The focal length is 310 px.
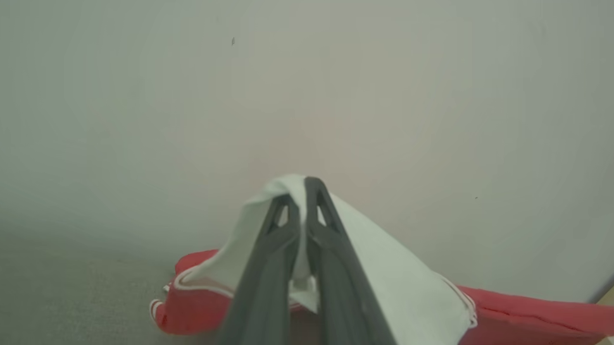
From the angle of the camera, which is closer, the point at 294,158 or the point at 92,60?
the point at 92,60

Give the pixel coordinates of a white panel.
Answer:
(416, 302)

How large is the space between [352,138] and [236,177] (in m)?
0.193

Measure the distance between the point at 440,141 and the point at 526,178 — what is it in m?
0.265

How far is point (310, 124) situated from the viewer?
1.517 ft

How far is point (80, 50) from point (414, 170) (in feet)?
1.741

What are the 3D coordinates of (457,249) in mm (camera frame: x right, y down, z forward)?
(327, 166, 696)

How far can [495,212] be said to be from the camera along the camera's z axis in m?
0.686

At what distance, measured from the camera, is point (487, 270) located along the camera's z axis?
767mm

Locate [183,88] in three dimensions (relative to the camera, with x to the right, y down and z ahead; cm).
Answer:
(-16.0, -10.9, 38.6)

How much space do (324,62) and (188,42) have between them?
0.598 feet

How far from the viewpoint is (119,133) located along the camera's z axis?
1.262 feet

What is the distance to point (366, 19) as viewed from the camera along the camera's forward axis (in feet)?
1.384

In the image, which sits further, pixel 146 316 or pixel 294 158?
pixel 294 158

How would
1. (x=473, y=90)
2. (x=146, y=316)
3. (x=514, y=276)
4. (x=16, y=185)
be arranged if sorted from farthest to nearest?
(x=514, y=276) → (x=473, y=90) → (x=16, y=185) → (x=146, y=316)

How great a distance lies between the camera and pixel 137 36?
1.134ft

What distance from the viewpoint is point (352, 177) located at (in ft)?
1.732

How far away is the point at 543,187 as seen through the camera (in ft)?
2.307
